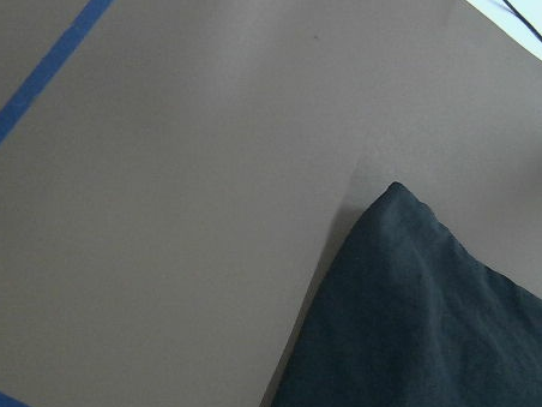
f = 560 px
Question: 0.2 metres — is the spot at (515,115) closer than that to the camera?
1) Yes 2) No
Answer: 2

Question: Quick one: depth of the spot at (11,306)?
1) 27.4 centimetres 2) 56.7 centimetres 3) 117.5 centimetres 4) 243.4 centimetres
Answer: 1

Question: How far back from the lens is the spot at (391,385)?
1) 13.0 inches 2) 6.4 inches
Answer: 1

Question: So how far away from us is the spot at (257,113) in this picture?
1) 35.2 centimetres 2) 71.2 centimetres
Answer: 1

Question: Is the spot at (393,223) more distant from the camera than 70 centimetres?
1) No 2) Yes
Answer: 1

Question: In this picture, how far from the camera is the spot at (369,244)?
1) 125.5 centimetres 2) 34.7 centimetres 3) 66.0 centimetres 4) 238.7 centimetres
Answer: 2

